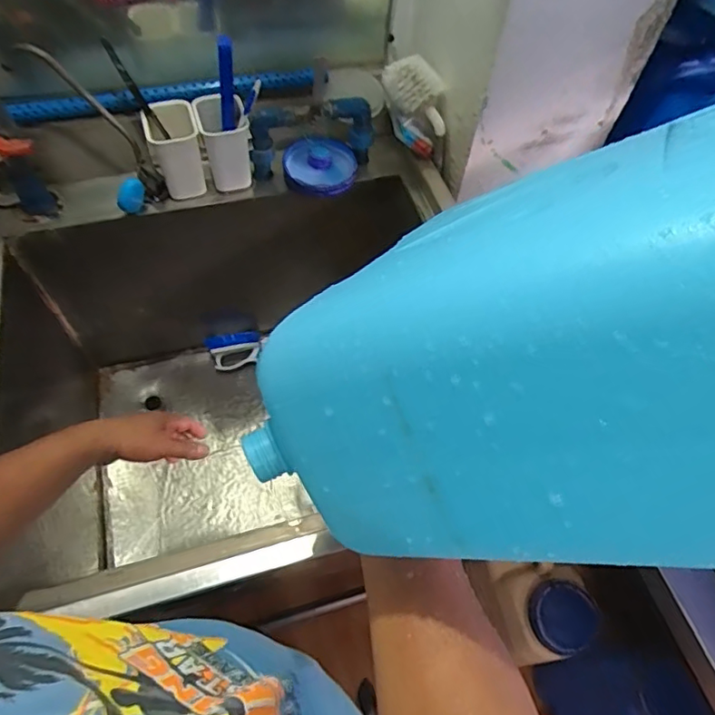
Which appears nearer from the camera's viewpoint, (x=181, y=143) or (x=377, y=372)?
(x=377, y=372)

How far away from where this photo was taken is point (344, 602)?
1.15 m

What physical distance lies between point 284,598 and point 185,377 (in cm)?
50.7

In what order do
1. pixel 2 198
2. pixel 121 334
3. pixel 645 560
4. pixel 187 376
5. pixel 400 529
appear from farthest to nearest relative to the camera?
pixel 187 376, pixel 121 334, pixel 2 198, pixel 400 529, pixel 645 560

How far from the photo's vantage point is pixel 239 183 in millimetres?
897

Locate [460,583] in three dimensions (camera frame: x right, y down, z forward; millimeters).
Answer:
(67, 148, 355)

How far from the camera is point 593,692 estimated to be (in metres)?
1.03

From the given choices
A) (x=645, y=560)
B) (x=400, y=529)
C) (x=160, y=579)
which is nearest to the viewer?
(x=645, y=560)

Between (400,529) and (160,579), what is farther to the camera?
(160,579)

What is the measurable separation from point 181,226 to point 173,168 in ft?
0.37

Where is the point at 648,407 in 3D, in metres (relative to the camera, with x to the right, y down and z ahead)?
(0.108, 0.019, 0.202)

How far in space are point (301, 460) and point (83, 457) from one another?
0.35 m

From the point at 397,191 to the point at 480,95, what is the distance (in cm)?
21.7

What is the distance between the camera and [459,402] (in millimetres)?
243

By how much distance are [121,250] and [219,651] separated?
69.8 cm

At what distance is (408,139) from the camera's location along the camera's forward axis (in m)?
0.88

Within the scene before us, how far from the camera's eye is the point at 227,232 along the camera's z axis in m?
0.92

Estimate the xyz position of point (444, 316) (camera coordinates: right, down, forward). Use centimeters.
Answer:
(3.8, -1.8, 23.7)

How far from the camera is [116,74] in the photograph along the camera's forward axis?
765 millimetres

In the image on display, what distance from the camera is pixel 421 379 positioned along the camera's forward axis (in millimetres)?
248

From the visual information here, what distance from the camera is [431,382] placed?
9.66 inches

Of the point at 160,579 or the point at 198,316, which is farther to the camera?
the point at 198,316

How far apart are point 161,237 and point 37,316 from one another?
10.95 inches
